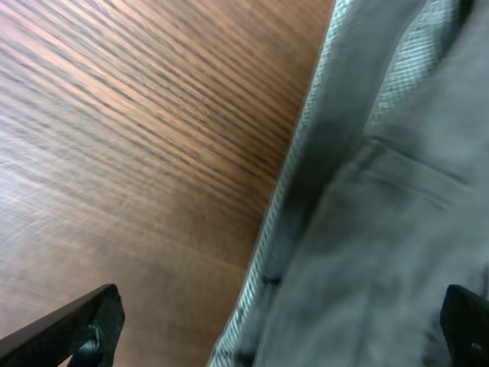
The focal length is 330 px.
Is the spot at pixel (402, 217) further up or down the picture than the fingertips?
up
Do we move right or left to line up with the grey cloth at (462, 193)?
right
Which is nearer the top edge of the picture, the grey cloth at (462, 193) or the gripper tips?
the grey cloth at (462, 193)
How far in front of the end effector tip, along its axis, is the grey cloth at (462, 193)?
65 millimetres
